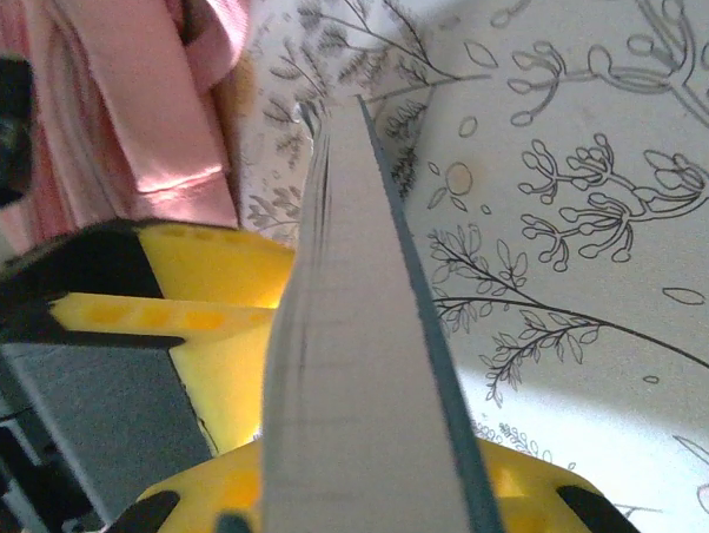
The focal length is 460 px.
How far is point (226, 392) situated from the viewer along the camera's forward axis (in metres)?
0.11

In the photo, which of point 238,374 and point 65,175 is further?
point 65,175

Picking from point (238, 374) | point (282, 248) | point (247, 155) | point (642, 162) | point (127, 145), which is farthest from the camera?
point (247, 155)

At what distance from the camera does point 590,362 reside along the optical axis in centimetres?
10.4

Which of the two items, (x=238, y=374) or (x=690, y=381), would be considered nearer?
(x=690, y=381)

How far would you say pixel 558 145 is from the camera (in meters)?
0.10

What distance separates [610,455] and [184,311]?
0.357ft

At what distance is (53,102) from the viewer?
0.667 feet

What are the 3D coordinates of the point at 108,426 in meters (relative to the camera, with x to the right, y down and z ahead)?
(-0.056, 0.037, 0.106)

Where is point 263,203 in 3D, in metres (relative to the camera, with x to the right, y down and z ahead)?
(-0.045, -0.031, 0.226)

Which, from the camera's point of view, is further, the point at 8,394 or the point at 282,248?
the point at 282,248

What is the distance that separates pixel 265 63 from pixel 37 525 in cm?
17.6

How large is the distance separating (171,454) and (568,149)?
0.12 metres

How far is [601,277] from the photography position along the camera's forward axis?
0.10m

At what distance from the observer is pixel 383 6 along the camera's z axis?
132mm

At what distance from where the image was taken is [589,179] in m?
0.10

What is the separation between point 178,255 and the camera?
0.553ft

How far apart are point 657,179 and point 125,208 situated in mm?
210

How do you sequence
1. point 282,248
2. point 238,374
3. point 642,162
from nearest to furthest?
point 642,162, point 238,374, point 282,248

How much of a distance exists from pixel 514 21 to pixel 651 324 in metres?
0.07

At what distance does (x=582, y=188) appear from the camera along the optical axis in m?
0.10

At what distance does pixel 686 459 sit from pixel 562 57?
86 mm

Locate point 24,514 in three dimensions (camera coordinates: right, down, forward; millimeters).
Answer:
(-84, 63, 117)
